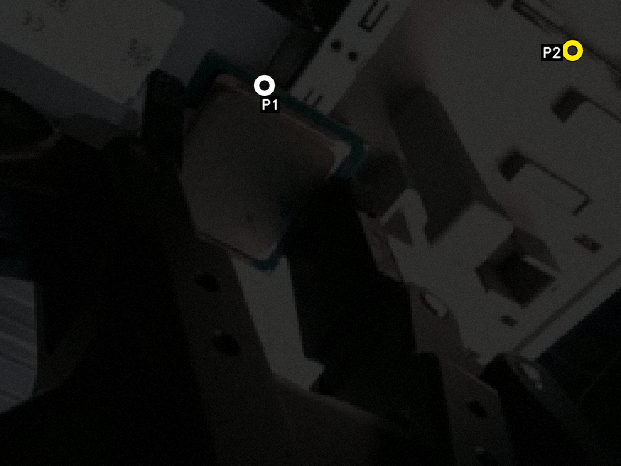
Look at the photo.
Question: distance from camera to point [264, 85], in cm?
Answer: 14.4 centimetres.

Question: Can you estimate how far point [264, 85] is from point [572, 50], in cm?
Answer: 35.0 centimetres.

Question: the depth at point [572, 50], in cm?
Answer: 44.7 centimetres.

